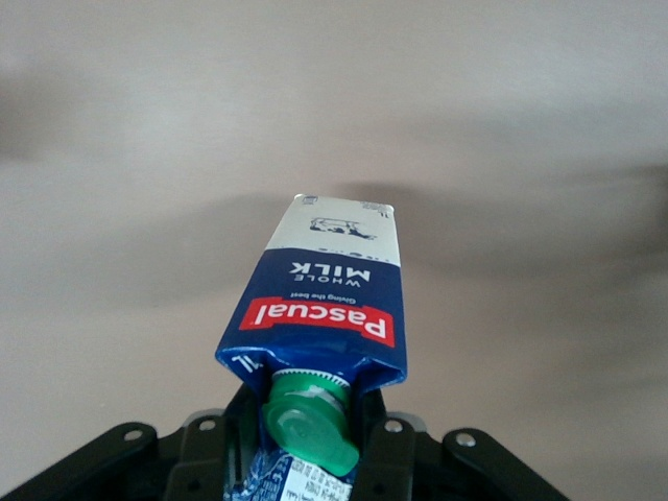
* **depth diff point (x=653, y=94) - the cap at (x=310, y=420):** 25.0 cm
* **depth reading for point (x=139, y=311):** 44.4 cm
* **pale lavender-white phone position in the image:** No pale lavender-white phone visible
